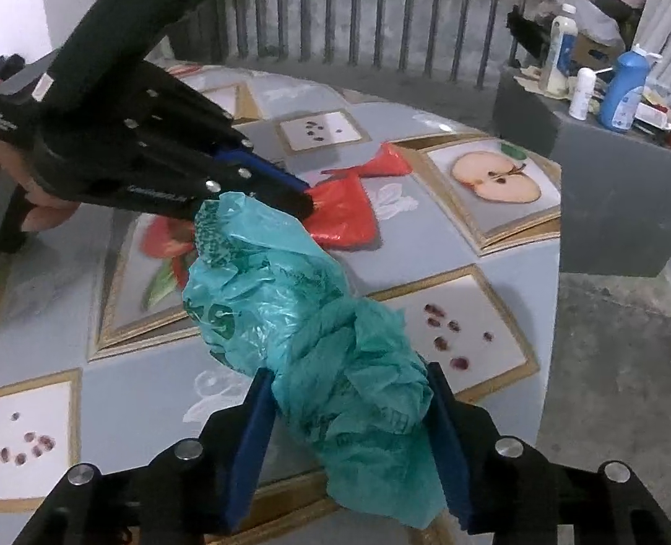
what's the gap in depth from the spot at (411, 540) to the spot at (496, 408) 3.5 cm
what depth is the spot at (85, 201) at 12.2 cm
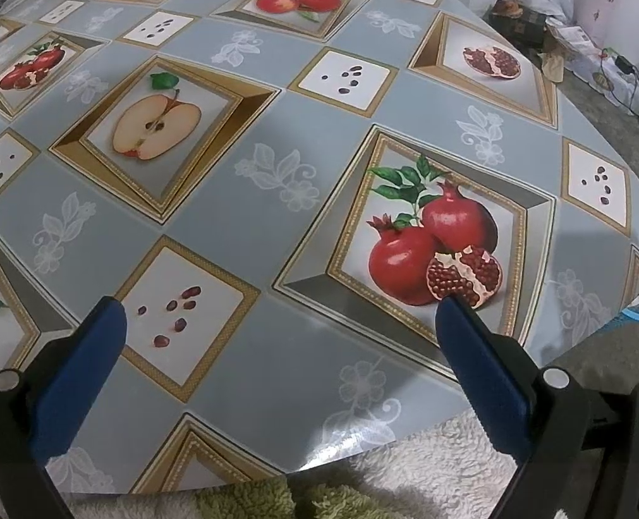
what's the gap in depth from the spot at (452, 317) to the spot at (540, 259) 9.9 cm
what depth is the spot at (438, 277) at 19.6 cm
